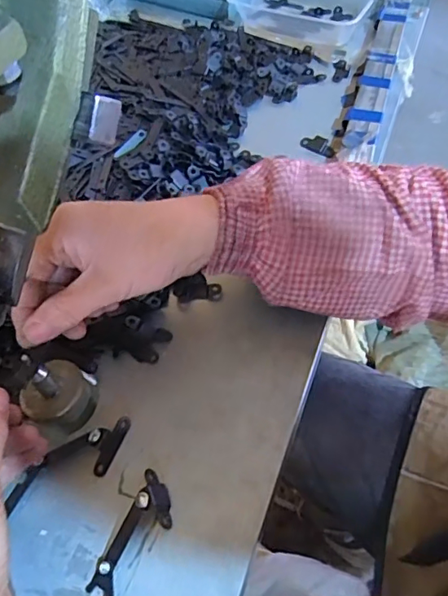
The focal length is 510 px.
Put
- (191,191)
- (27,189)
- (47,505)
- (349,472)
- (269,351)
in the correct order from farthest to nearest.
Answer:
(349,472), (191,191), (269,351), (47,505), (27,189)

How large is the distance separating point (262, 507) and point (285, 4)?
586 mm

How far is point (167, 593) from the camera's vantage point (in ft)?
0.968

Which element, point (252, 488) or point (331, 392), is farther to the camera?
point (331, 392)

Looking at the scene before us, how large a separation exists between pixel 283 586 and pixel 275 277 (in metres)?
0.335

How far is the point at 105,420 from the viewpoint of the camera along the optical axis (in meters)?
0.348

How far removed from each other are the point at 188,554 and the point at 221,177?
0.280m

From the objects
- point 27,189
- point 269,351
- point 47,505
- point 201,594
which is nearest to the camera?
point 27,189

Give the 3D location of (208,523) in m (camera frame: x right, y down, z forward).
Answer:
(-0.009, 0.127, 0.311)

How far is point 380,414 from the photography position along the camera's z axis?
1.719 feet

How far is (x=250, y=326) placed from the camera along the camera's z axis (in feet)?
1.242

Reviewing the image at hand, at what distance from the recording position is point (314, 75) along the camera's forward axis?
20.93 inches

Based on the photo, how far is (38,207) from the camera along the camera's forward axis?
0.222 meters

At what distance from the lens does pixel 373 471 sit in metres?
0.509

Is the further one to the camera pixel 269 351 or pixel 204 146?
pixel 204 146

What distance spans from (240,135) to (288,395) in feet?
0.849

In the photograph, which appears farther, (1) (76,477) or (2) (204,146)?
(2) (204,146)

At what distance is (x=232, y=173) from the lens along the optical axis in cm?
43.9

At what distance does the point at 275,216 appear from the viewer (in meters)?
0.299

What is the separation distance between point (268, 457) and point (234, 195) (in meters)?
0.161

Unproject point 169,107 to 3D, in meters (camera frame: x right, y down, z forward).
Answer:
(-0.053, -0.187, 0.489)

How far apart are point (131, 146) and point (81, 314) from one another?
20.7cm

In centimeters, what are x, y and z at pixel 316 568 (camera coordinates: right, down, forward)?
(8.7, 24.9, 50.4)
